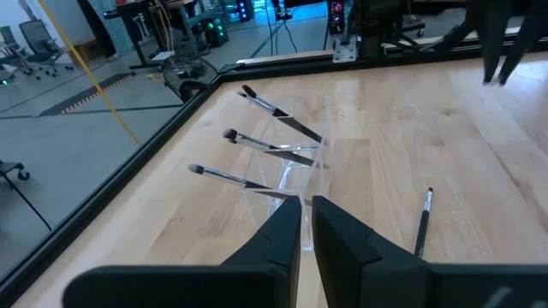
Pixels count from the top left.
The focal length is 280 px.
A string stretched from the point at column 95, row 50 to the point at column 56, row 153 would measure 292 centimetres.
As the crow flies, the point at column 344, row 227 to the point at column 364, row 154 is 30 centimetres.
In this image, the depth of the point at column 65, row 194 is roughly 192 centimetres.
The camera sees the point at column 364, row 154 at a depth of 36 centimetres.
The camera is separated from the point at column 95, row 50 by 458 centimetres.
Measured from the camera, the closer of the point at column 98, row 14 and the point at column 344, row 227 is the point at column 344, row 227.
